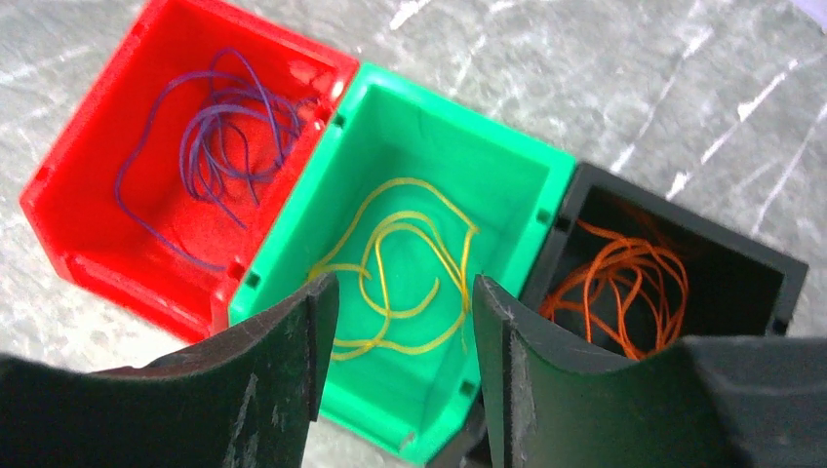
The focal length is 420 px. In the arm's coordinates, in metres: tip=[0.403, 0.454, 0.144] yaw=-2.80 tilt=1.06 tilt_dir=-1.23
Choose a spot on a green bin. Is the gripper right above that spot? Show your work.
Green bin: at (467, 166)
Spot straight below the gripper: (413, 298)
Offset right in the image ≈ 0.032 m
Offset up in the image ≈ 0.073 m
Image right, in the arm's axes = (cos(yaw), sin(yaw)) = (cos(-2.80), sin(-2.80)) = (-0.942, -0.335)
Image up, in the arm's axes = (-sin(yaw), cos(yaw)) = (0.335, -0.942)
Move = offset right * image right + offset up * image up = 0.032 * (-0.942, -0.335) + 0.073 * (0.335, -0.942) = (-0.006, -0.079) m
Goal = tip + move = (0.403, 0.454) + (-0.006, -0.079) = (0.397, 0.375) m
Distance to move = sqrt((-0.006)^2 + (-0.079)^2) = 0.079 m
Lined up (within 0.02 m)? 0.079 >= 0.02, so no
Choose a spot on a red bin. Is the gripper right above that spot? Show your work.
Red bin: at (98, 283)
Spot straight below the gripper: (413, 298)
Offset right in the image ≈ -0.180 m
Offset up in the image ≈ 0.005 m
Image right, in the arm's axes = (cos(yaw), sin(yaw)) = (cos(-2.80), sin(-2.80)) = (-0.942, -0.335)
Image up, in the arm's axes = (-sin(yaw), cos(yaw)) = (0.335, -0.942)
Move = offset right * image right + offset up * image up = -0.180 * (-0.942, -0.335) + 0.005 * (0.335, -0.942) = (0.171, 0.056) m
Goal = tip + move = (0.403, 0.454) + (0.171, 0.056) = (0.574, 0.510) m
Distance to move = sqrt(0.171^2 + 0.056^2) = 0.180 m
Lined up (within 0.02 m)? 0.180 >= 0.02, so no
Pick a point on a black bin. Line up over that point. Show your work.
Black bin: at (751, 292)
Spot straight below the gripper: (413, 298)
Offset right in the image ≈ 0.173 m
Offset up in the image ≈ 0.000 m
Image right, in the arm's axes = (cos(yaw), sin(yaw)) = (cos(-2.80), sin(-2.80)) = (-0.942, -0.335)
Image up, in the arm's axes = (-sin(yaw), cos(yaw)) = (0.335, -0.942)
Move = offset right * image right + offset up * image up = 0.173 * (-0.942, -0.335) + 0.000 * (0.335, -0.942) = (-0.163, -0.058) m
Goal = tip + move = (0.403, 0.454) + (-0.163, -0.058) = (0.240, 0.396) m
Distance to move = sqrt((-0.163)^2 + (-0.058)^2) = 0.173 m
Lined up before moving (within 0.02 m)? 0.173 >= 0.02, so no
